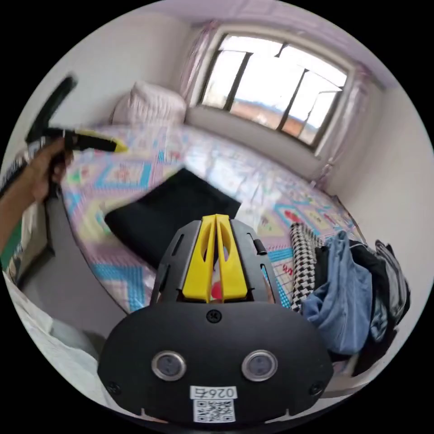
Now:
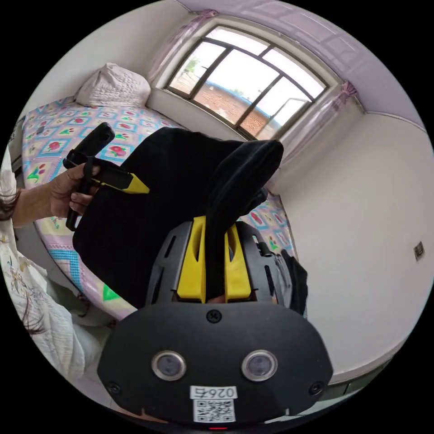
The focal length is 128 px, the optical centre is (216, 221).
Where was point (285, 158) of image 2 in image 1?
[335, 154]
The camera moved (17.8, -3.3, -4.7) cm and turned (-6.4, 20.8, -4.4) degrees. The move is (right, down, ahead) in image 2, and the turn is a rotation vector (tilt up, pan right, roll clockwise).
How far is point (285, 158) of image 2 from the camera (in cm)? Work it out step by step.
Same point in image 1: (335, 154)
Lens distortion: too large to triangulate
Estimated depth: about 153.3 cm
